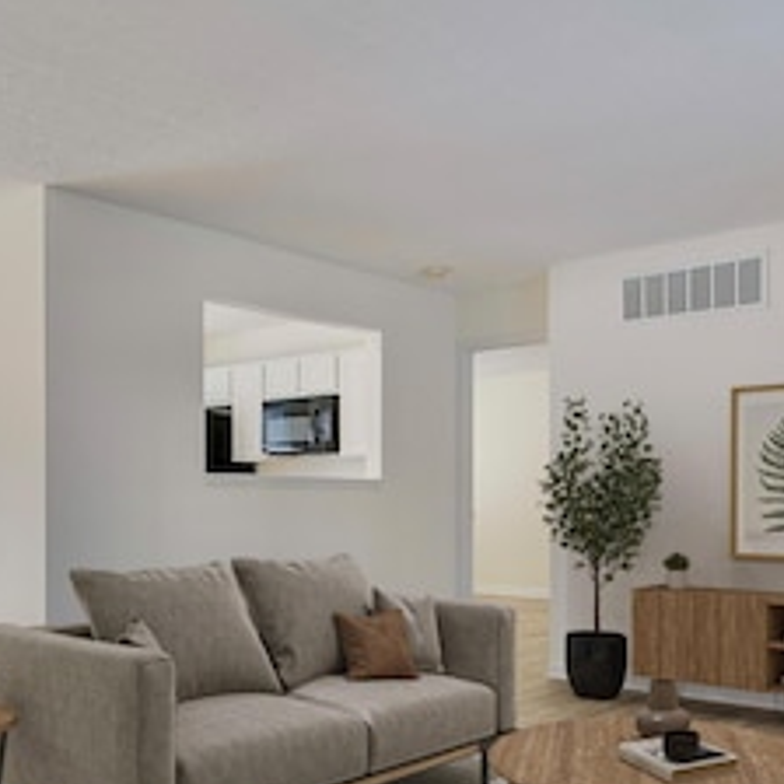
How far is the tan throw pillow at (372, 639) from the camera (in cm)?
398.1
